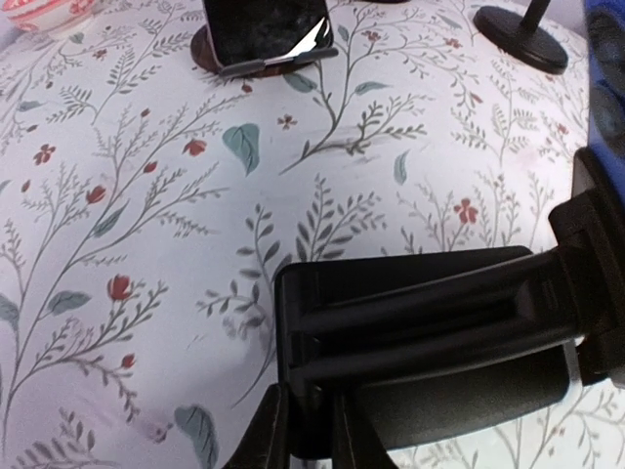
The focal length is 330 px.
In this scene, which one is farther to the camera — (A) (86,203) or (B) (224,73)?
(B) (224,73)

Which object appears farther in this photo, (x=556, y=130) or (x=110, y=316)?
(x=556, y=130)

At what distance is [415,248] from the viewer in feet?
0.451

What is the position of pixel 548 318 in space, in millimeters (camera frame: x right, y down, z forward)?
(63, 23, 70)

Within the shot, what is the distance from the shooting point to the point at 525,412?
0.308 feet

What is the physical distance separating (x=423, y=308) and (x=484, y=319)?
0.018 meters

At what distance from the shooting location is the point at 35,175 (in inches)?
5.63

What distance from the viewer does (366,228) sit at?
141mm

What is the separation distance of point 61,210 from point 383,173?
0.161 metres

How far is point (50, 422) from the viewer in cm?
8.8

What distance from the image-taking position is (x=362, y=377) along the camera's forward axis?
0.264ft

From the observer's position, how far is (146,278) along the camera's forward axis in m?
0.122

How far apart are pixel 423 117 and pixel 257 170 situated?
10.2 centimetres

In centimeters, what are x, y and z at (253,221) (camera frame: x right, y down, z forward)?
(-2.4, -0.4, 13.9)

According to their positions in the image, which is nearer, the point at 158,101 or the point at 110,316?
the point at 110,316

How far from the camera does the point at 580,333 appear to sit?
0.220ft

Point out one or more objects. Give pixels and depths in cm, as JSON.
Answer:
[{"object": "phone stand", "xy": [421, 333], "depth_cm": 8.5}]

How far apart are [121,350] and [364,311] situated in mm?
92
